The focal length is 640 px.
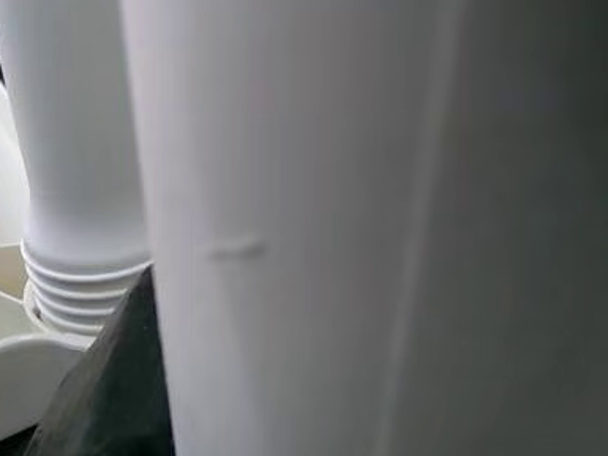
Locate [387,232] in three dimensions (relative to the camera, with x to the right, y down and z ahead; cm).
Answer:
(0.6, 0.0, 4.7)

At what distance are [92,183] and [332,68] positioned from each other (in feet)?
0.449

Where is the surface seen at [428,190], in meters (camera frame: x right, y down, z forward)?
(0.009, -0.003, 0.045)

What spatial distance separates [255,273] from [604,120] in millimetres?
28

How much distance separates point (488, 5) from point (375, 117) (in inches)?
0.40

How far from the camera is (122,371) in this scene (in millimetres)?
64

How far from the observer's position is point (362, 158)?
45mm

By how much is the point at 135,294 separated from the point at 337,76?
0.141 feet

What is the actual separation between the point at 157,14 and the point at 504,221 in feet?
0.096

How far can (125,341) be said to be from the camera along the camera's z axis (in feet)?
0.219

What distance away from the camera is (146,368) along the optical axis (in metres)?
0.065

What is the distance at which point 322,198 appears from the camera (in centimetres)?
4.7

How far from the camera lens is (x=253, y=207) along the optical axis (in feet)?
0.158

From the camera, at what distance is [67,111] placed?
15.5 centimetres

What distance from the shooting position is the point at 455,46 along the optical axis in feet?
0.134

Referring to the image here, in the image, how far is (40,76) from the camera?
0.492 feet

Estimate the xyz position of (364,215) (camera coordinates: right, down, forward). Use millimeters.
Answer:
(4, -1, 47)

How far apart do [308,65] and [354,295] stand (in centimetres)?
1.8
